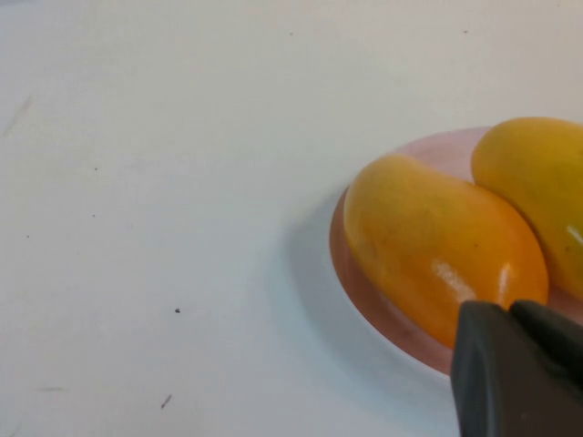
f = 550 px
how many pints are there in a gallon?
there are 8 pints in a gallon.
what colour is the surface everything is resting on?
white or off-white
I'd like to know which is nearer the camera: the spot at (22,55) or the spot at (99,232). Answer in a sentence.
Out of the spot at (22,55) and the spot at (99,232), closest to the camera is the spot at (99,232).
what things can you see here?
two mango-like fruits, a plate, dark gripper fingers
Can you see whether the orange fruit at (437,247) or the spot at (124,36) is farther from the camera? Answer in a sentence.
Looking at the orange fruit at (437,247) and the spot at (124,36), the one further back is the spot at (124,36).
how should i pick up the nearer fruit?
gently, around its middle, without squeezing
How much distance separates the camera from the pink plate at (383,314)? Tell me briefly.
The depth of the pink plate at (383,314) is 0.253m.
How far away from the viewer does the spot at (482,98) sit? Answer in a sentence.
By my estimate, the spot at (482,98) is 0.393m from the camera.
